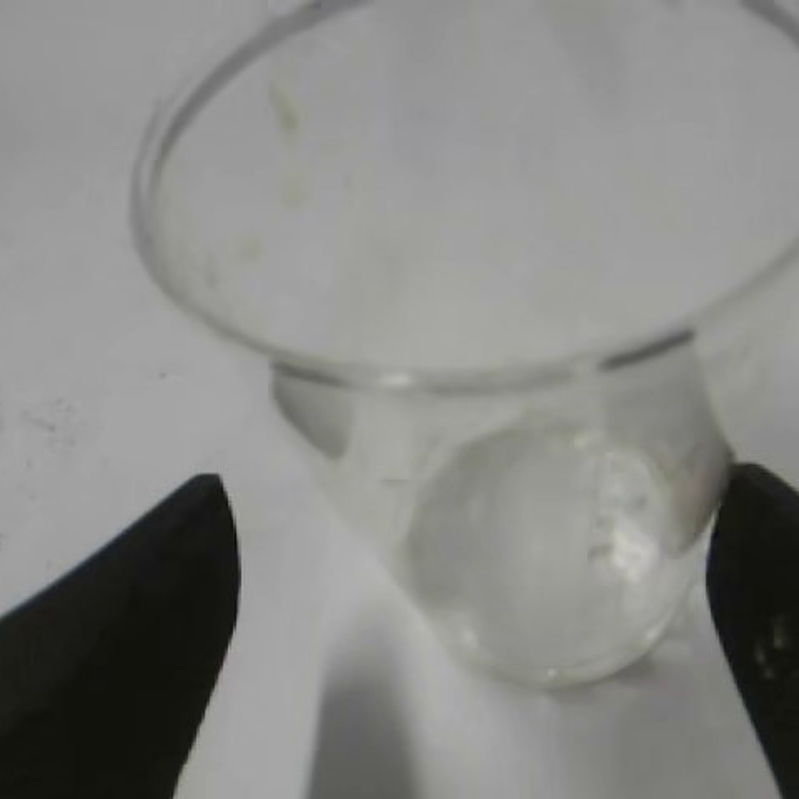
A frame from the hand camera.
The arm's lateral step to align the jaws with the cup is 1.0 centimetres right.
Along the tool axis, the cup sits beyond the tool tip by 7.4 centimetres.
